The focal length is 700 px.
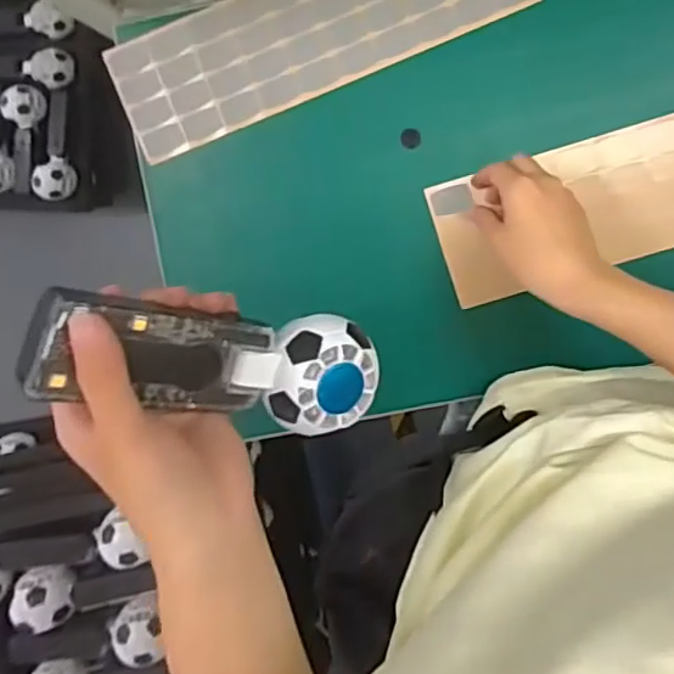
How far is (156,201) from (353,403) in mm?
284

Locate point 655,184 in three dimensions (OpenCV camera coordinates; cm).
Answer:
(24.8, -11.9, 49.8)

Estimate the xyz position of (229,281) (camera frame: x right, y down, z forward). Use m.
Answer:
(-0.080, -0.051, 0.576)

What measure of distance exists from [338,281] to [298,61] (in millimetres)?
177

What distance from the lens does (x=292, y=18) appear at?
1.714 feet

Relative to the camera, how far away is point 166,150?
1.877 feet

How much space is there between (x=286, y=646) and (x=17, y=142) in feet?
3.410

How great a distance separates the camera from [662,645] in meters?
0.235

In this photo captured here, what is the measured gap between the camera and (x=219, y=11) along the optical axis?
533 mm

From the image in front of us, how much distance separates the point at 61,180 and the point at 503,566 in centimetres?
107.8

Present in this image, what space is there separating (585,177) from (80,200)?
37.00 inches

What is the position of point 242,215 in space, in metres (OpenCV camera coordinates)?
(-0.070, -0.102, 0.565)

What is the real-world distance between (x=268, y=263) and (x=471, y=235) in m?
0.161

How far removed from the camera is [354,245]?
1.821 feet

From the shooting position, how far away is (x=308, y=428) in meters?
0.392

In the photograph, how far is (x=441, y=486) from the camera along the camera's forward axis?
0.483 m

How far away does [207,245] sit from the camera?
1.895ft

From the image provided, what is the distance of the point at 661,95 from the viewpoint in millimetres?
500
